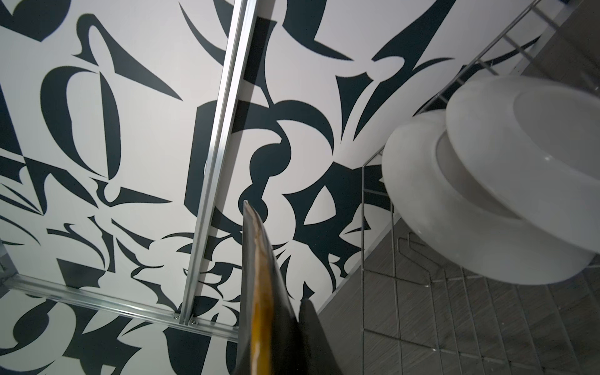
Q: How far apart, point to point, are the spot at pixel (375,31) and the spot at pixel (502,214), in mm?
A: I get 299 millimeters.
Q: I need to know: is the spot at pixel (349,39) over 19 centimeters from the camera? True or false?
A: True.
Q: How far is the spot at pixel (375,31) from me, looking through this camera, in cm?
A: I'd estimate 33.0 centimeters.
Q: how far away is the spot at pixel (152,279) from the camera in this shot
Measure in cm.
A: Estimated at 65.7 centimeters.
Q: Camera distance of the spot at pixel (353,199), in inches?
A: I'd say 19.2 inches.
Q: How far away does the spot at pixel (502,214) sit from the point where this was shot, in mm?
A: Around 181 millimeters.
